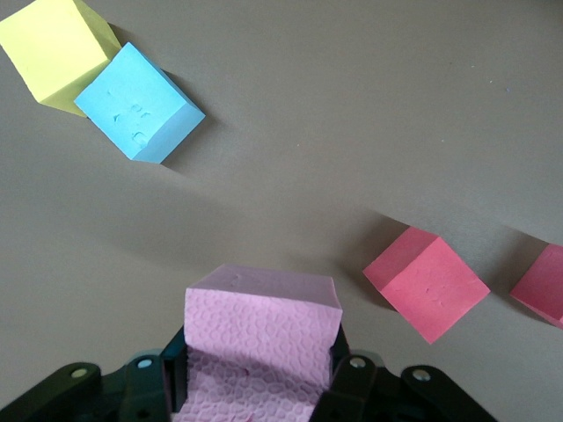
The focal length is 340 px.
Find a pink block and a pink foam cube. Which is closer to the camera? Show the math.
Pink block: at (419, 274), depth ≈ 25.5 cm
Pink foam cube: at (260, 327), depth ≈ 11.9 cm
Compare the depths: 11.9 < 25.5
Closer: pink foam cube
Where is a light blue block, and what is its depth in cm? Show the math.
Location: (132, 101)
Edge pixels: (109, 138), (168, 77)
Apparent span = √((168 − 109)² + (138 − 77)²) = 85 px
True span ≈ 6.3 cm
Distance = focal length × true span ÷ apparent span = 340 × 6.3 ÷ 85 = 25.2 cm
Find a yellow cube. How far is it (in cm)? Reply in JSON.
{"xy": [59, 44], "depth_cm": 24.3}
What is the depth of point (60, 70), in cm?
24.5
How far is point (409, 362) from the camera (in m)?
0.33
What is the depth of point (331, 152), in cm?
30.7
